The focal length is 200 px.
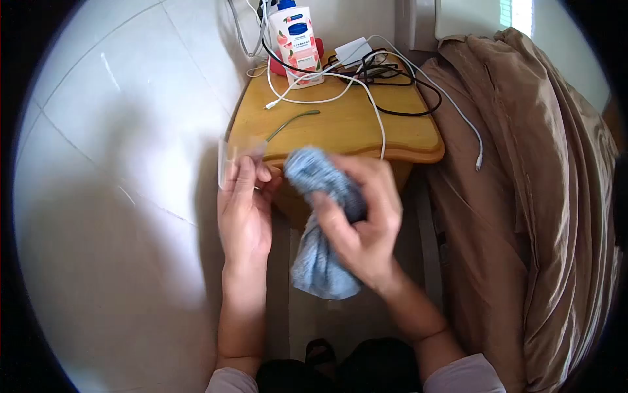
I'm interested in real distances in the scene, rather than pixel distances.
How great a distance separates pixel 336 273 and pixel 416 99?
337 millimetres

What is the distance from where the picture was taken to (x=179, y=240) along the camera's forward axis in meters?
0.226

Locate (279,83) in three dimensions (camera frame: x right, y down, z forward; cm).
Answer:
(-10.5, -28.4, 42.1)

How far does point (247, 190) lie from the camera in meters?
0.218

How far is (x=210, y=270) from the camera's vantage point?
0.898 ft

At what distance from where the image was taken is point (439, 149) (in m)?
0.279

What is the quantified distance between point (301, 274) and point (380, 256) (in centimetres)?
10.3

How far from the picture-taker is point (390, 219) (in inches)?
7.13

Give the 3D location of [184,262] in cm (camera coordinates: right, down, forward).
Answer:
(-19.9, 8.9, 22.9)

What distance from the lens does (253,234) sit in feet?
0.699

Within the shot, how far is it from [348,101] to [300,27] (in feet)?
0.541

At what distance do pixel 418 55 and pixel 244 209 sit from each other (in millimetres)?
498

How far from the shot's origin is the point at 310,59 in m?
0.309

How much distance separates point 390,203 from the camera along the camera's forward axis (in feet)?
0.601

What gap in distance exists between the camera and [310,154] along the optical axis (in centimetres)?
17.9

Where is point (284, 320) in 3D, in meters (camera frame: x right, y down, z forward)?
(-0.144, 0.439, 0.637)

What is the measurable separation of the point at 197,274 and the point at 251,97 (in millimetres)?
374
